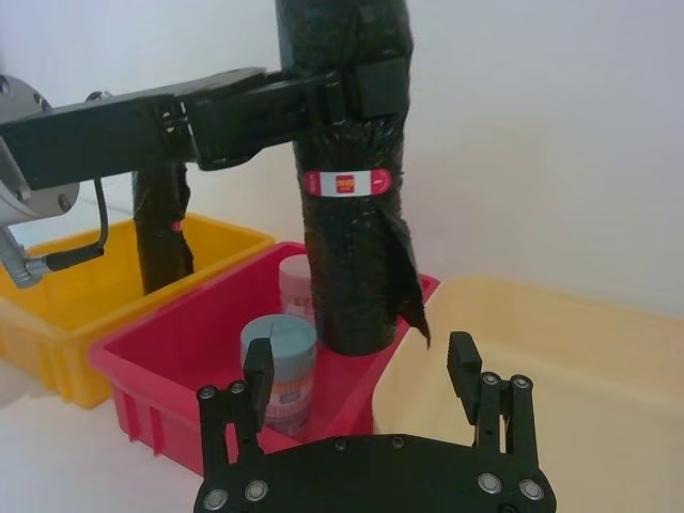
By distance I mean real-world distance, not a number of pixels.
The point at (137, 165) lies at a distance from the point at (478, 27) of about 14 inches.
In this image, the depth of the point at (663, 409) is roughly 14 inches.
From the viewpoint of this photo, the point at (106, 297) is 18 inches away.
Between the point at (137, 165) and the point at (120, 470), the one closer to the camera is the point at (137, 165).
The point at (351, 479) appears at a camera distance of 4 inches.
